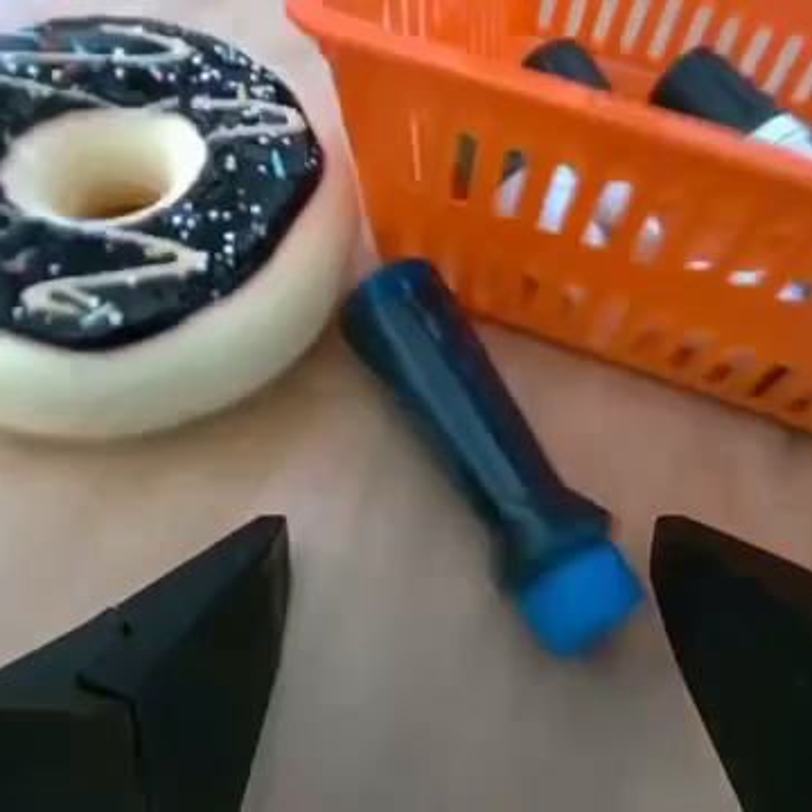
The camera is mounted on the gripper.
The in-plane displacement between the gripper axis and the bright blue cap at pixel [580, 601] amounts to 14 millimetres to the right and 3 millimetres down.
